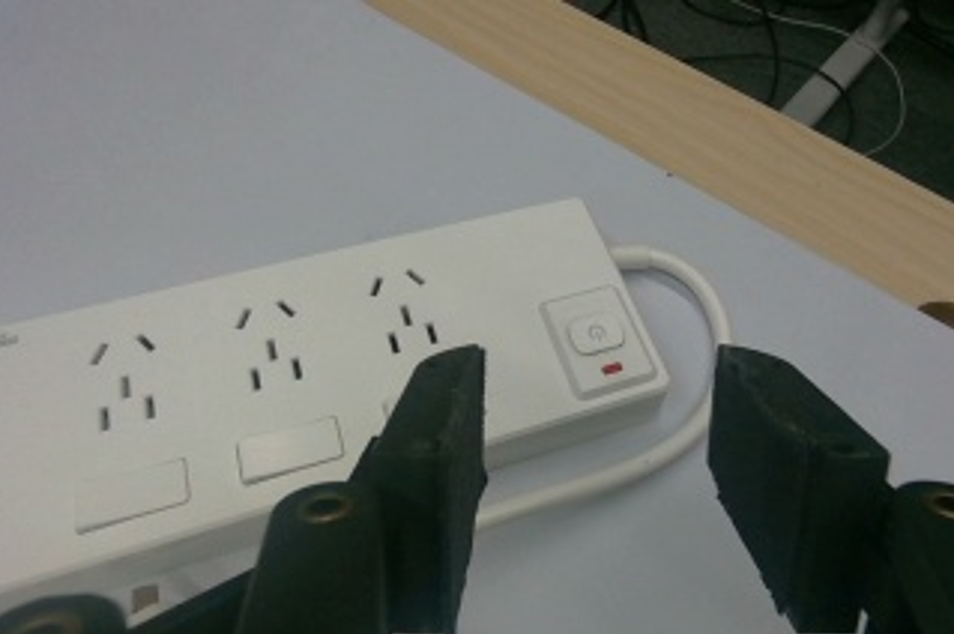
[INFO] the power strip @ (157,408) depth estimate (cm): 19.6
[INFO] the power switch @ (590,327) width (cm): 2.8
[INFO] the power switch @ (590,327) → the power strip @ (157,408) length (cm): 13.8
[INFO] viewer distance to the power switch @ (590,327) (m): 0.220
